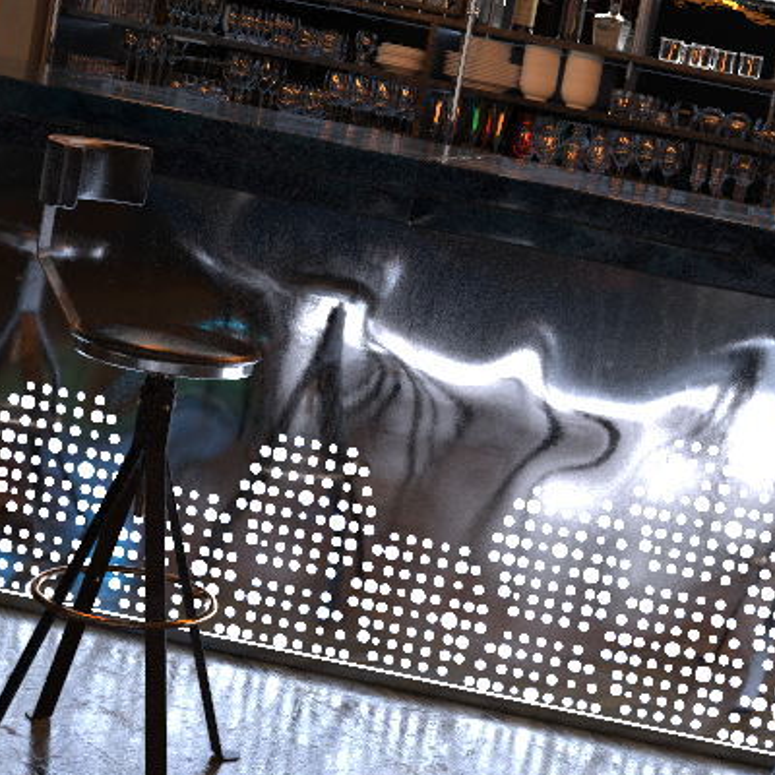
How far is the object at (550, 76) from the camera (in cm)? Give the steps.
Edge pixels: (520, 68), (600, 83)
Physical span: about 31.4 cm
Apparent span = sqrt((600 - 520)^2 + (83 - 68)^2) = 81 px
Focal length: about 1720 px
Depth = focal length * physical span / apparent span = 1720 * 31.4 / 81 = 666.8 cm
